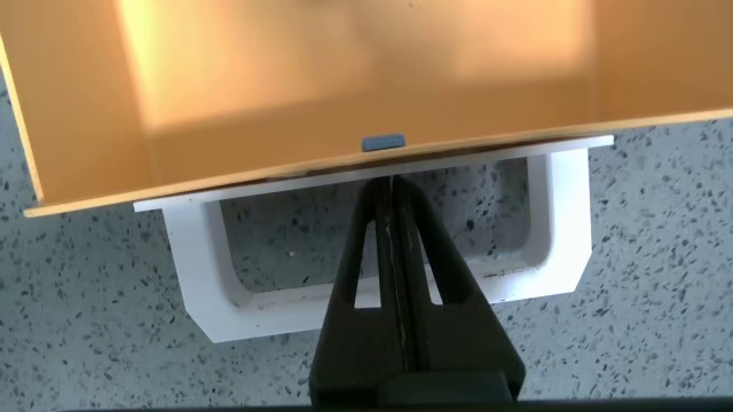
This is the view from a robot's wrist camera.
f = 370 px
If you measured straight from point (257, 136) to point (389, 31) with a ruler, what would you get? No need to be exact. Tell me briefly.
About 67 mm apart.
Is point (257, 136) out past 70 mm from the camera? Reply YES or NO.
YES.
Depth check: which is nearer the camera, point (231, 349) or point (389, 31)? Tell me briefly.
Point (389, 31), by the look of it.
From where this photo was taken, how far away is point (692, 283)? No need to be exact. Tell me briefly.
Somewhere near 169 mm.
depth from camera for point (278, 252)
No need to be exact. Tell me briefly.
163 mm, roughly.
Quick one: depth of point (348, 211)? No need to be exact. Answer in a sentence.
That's 161 mm.
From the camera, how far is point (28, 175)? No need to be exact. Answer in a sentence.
It's roughly 157 mm from the lens.
